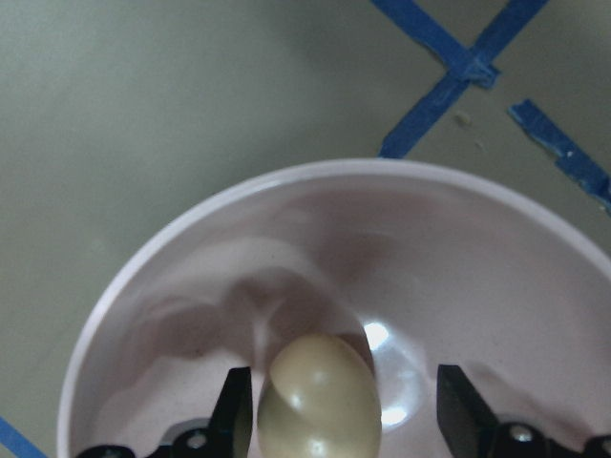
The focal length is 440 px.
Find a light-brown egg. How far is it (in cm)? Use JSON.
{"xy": [317, 405], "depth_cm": 13.7}
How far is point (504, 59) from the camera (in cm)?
15.8
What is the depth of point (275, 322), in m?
0.166
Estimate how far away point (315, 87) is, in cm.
16.4
